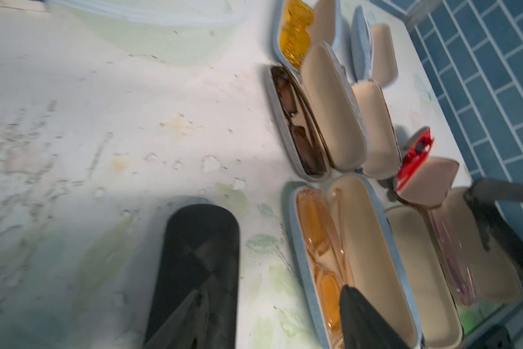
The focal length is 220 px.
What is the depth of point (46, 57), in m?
0.190
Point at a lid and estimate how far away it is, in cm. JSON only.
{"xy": [383, 162], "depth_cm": 31.0}
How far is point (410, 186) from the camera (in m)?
0.347
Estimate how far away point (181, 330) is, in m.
0.067
